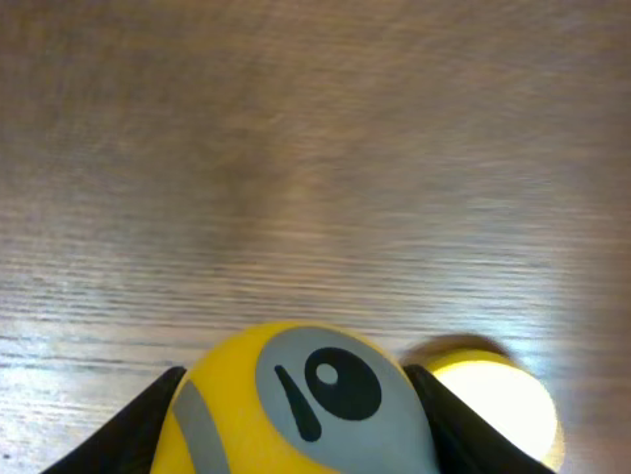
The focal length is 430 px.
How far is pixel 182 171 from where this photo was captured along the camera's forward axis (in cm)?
12.7

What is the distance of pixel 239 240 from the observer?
13.4 cm

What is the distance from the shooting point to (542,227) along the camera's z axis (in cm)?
13.8

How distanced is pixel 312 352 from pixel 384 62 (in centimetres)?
8.3

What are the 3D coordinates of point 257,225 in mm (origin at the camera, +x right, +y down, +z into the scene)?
(-18, -3, 133)

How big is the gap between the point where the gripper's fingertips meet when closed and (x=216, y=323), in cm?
5.6

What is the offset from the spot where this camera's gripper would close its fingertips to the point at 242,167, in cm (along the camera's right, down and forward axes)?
(-1.7, -5.5, 3.2)

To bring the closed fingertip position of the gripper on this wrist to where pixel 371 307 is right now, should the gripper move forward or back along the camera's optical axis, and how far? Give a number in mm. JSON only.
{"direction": "forward", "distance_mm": 48}

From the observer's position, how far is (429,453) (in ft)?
0.236

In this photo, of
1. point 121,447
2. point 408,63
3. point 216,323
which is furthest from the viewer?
point 216,323

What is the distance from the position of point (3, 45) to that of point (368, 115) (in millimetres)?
103

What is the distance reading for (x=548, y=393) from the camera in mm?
158

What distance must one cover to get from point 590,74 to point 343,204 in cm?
7.9

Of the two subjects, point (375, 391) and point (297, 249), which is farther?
point (297, 249)

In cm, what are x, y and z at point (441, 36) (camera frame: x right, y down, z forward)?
(3.4, -5.5, 11.8)

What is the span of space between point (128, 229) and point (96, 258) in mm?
15

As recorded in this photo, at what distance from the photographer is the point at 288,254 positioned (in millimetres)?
137

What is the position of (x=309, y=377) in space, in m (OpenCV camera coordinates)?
(-0.001, 0.024, 0.074)

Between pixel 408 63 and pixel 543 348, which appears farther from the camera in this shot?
pixel 543 348

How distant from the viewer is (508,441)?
0.207ft

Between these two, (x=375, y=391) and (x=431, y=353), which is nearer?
(x=375, y=391)

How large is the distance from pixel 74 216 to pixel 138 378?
0.061m

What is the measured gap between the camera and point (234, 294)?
14.0 centimetres

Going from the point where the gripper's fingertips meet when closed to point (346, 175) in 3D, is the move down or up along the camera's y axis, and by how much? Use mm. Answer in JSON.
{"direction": "up", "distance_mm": 52}

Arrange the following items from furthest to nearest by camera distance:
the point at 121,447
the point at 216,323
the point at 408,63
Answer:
the point at 216,323 > the point at 408,63 > the point at 121,447

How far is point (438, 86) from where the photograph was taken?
123mm

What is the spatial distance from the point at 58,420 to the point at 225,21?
149 mm
